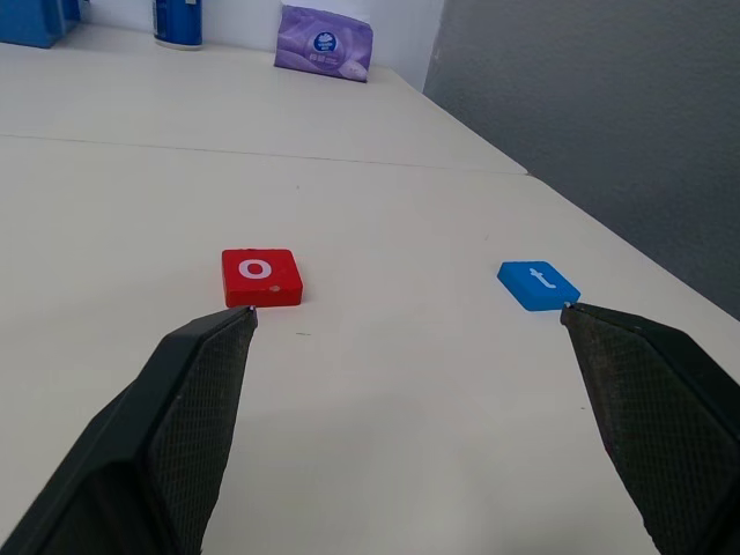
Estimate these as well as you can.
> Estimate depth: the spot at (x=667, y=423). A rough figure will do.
7cm
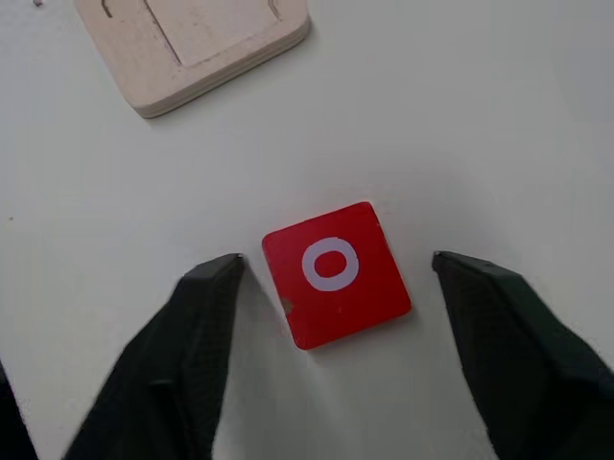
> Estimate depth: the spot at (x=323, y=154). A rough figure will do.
12cm
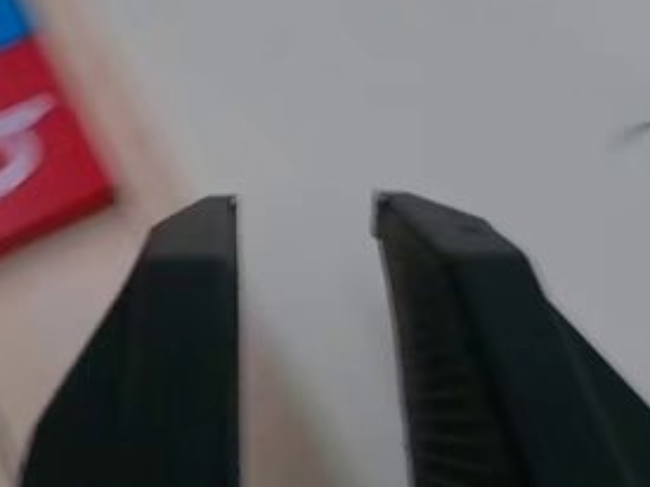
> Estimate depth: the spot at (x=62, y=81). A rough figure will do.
16cm
